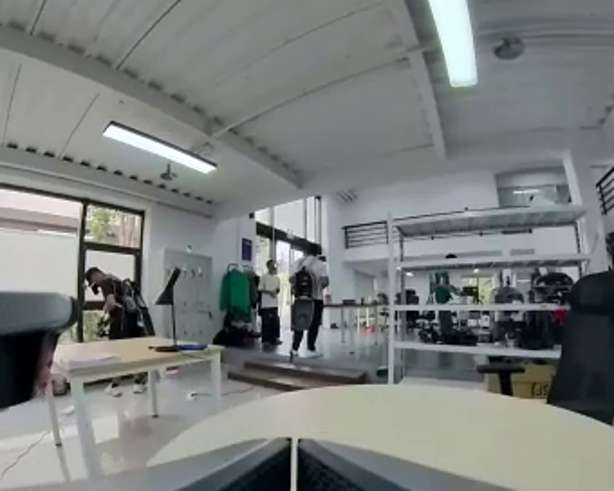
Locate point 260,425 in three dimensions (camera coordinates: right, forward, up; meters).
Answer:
(-0.113, 0.556, -0.429)

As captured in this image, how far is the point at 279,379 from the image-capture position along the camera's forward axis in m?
2.986

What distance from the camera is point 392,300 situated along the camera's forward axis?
2476 mm

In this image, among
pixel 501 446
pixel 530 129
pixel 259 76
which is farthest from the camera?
pixel 530 129

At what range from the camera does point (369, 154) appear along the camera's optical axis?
3368 millimetres

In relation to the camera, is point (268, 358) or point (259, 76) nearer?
point (259, 76)

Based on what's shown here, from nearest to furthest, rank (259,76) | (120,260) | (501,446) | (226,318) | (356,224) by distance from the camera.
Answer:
(501,446), (259,76), (120,260), (226,318), (356,224)

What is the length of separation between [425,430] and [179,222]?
177.83 inches

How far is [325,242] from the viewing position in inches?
246.97

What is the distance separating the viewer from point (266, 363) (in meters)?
3.429

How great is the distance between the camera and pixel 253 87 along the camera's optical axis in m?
2.243

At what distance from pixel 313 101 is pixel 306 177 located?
1.494 metres

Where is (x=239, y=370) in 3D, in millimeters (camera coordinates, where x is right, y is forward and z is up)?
(-957, 3442, -1726)

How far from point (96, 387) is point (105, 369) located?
2441 millimetres

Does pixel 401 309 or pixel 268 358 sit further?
pixel 268 358

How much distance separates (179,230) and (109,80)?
281.3cm

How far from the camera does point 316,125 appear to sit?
9.232 ft

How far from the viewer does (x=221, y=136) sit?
2673 millimetres

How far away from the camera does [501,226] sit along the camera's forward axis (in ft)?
8.252

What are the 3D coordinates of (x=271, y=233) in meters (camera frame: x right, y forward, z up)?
(-0.765, 5.988, 0.269)

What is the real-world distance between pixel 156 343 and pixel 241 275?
3028 millimetres

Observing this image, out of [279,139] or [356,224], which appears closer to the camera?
[279,139]

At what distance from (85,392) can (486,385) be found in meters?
4.266
